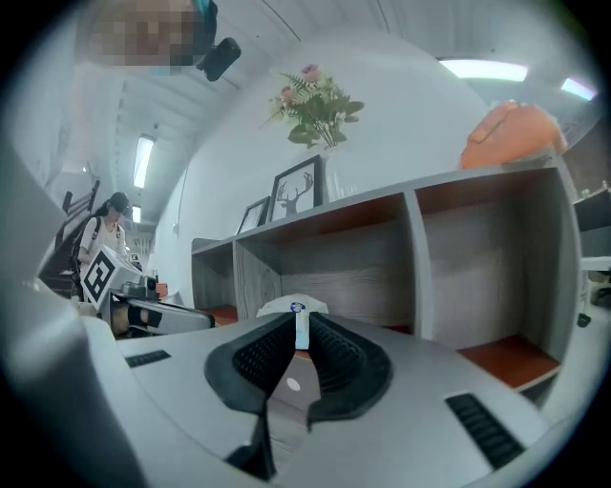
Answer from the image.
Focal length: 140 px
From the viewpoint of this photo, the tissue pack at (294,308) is 22.7 centimetres away.
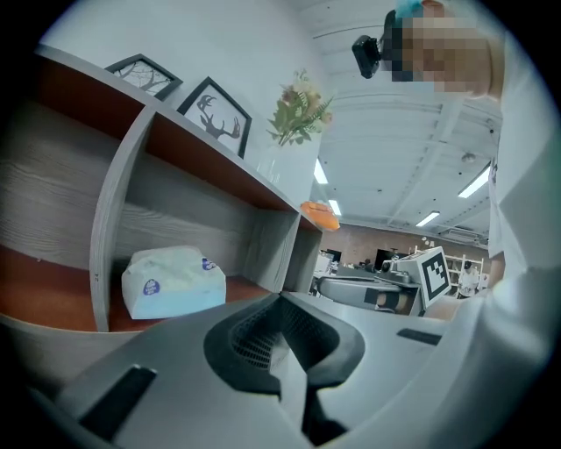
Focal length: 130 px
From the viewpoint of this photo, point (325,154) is 221.6 centimetres away.
